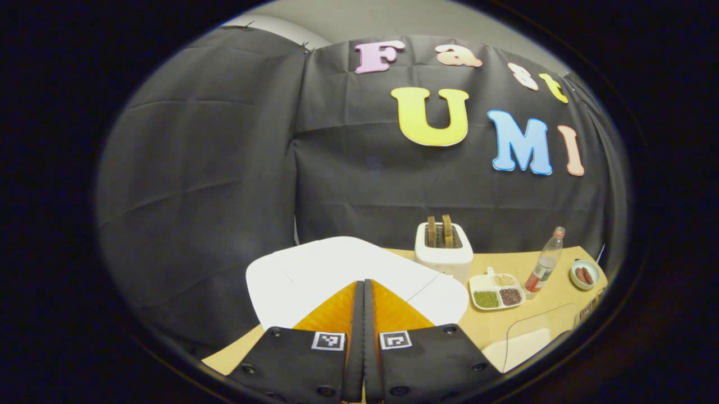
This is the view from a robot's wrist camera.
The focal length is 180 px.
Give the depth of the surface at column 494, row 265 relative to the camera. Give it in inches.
~17.4in.
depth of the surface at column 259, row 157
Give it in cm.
~70.2cm.
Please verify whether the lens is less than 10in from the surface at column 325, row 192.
No.
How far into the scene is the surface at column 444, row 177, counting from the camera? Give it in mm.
~656mm.
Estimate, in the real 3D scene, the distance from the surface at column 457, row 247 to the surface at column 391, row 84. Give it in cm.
~81.1cm.
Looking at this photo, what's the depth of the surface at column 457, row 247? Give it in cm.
~35.7cm.
